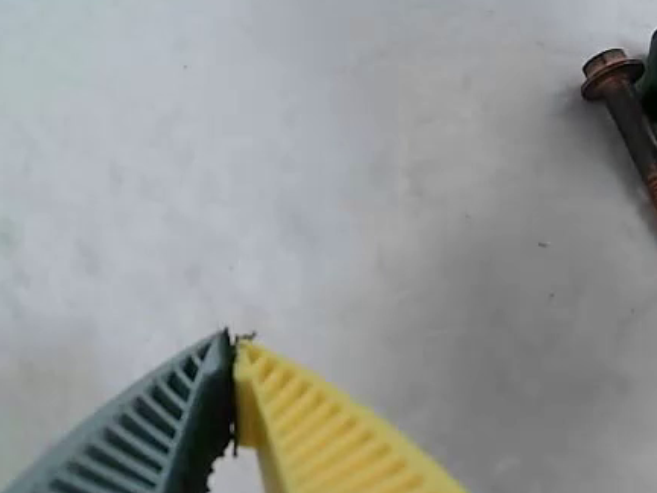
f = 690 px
Prompt: Would you say the loose bolt @ [648, 172] sits under 50cm away from the camera?
Response: Yes

Prompt: what is distance of the surface at [60, 333] to the camera
Measure in centimetres. Roughly is fine. Tell me briefly.
Response: I'd estimate 20cm.

Prompt: From the camera, how far is the surface at [244, 218]? Measure in centimetres. Roughly is fine. Tell me briefly.
Response: Depth: 22cm.

Prompt: How far is the surface at [441, 408] from me, looking through this camera? Measure in centimetres. Roughly is fine. Tell me briefly.
Response: Looks like 20cm.

